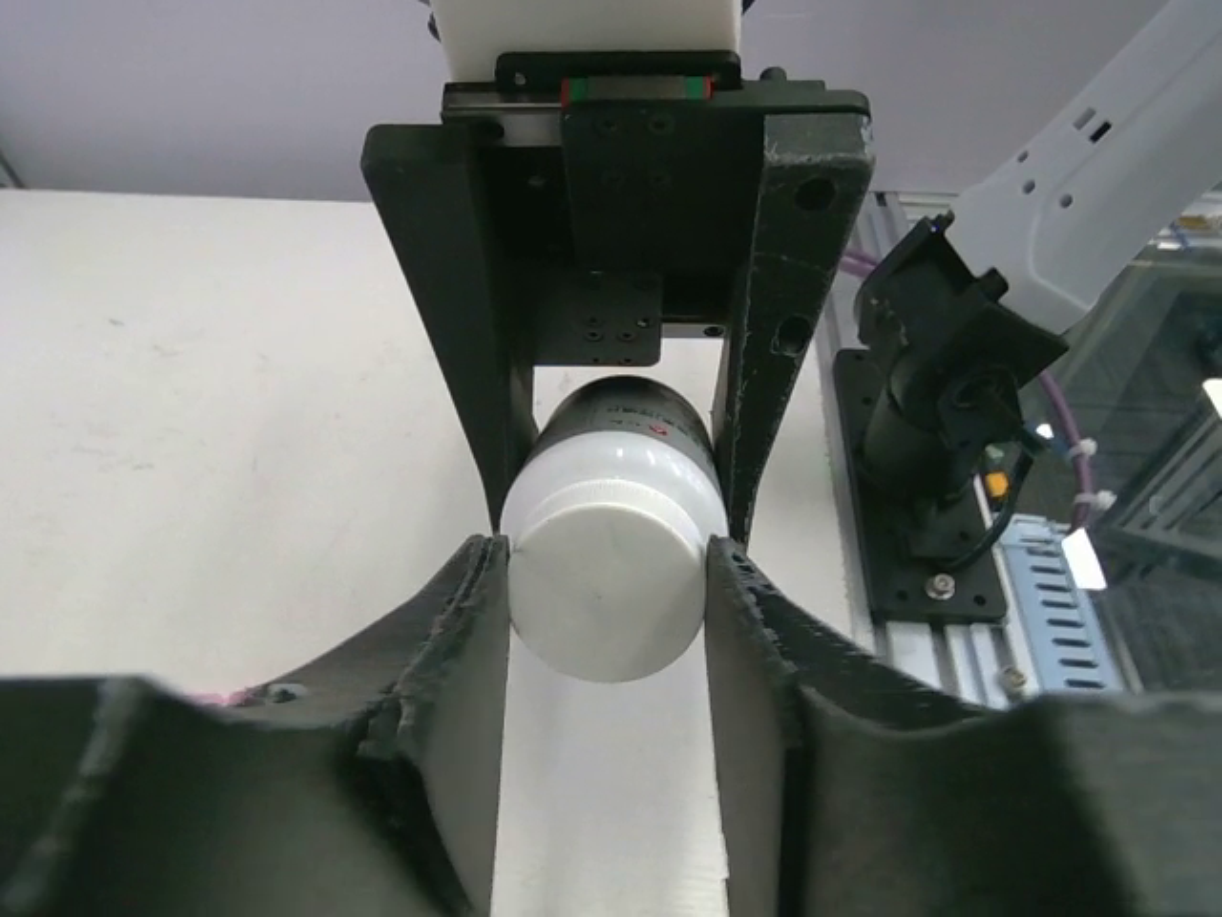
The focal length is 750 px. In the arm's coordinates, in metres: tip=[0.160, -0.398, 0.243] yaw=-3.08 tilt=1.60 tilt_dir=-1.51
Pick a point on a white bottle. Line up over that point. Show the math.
White bottle: at (613, 511)
Going straight down, the gripper lands at: (612, 556)
Error right in the image ≈ 0.000 m
Error up in the image ≈ 0.000 m
Image right, in the arm's axes = (cos(yaw), sin(yaw)) = (cos(-3.08), sin(-3.08)) = (-0.998, -0.062)
Image up, in the arm's axes = (-sin(yaw), cos(yaw)) = (0.062, -0.998)
Move = error right × image right + error up × image up = 0.000 × (-0.998, -0.062) + 0.000 × (0.062, -0.998) = (0.000, 0.000) m
New position = tip + move = (0.160, -0.398) + (0.000, 0.000) = (0.160, -0.398) m
Distance to move = √(0.000² + 0.000²) = 0.000 m
Lined up to begin with (within 0.02 m)? 0.000 < 0.02, so yes
